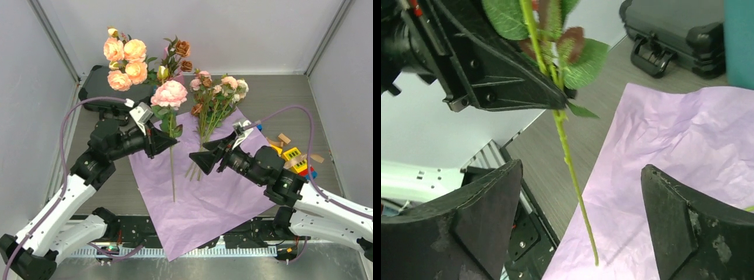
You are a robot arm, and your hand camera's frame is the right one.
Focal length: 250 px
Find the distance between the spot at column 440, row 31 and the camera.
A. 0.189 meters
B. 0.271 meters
A
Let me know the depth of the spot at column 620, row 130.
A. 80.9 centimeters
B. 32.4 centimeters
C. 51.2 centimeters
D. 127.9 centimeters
C
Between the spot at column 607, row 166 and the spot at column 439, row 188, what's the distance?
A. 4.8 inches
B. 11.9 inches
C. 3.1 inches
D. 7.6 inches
B
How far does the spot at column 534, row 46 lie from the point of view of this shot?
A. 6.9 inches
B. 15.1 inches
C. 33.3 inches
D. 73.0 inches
A
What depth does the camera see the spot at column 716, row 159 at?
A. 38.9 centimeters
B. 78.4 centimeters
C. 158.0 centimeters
A
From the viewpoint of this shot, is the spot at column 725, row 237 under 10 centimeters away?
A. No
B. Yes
B
